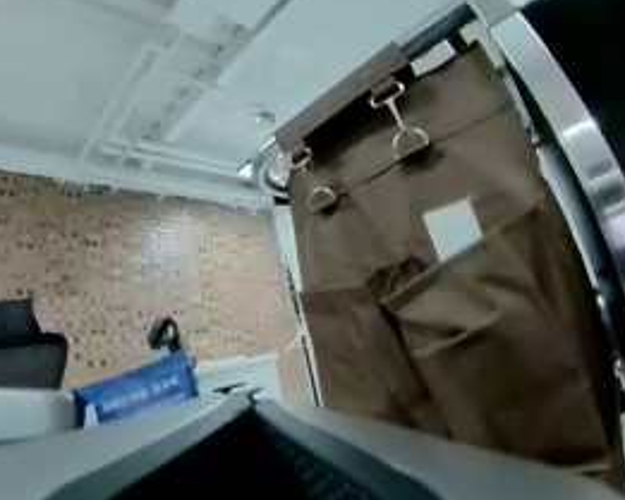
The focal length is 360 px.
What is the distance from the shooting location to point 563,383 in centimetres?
20.6

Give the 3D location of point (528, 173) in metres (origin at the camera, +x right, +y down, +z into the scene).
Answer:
(0.159, -0.053, 0.247)

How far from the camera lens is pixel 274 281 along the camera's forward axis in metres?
3.705

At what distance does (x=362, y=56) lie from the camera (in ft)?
8.635

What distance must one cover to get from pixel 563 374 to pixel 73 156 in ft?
11.278

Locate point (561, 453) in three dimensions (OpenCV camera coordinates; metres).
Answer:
(0.169, 0.138, 0.210)

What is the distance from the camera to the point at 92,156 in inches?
107.05

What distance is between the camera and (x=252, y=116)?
2.809 m

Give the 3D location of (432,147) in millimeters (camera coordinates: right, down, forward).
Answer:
(101, -84, 291)

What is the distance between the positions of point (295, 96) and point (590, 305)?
2967 millimetres

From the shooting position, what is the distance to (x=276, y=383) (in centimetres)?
307.2

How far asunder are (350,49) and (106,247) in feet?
8.296

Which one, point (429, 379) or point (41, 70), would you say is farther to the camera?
point (41, 70)

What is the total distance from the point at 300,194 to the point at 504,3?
27.1 centimetres

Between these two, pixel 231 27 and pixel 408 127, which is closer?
pixel 408 127

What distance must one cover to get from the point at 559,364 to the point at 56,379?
139.6cm

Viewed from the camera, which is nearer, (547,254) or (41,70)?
(547,254)

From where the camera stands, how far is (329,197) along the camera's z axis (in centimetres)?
35.2

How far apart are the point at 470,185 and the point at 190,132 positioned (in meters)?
3.008

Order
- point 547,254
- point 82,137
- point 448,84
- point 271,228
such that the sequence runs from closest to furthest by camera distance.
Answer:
1. point 547,254
2. point 448,84
3. point 82,137
4. point 271,228

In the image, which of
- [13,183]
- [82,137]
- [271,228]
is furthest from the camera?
[271,228]

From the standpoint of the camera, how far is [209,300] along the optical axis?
3.191 metres

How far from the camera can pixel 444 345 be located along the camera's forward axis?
233 mm
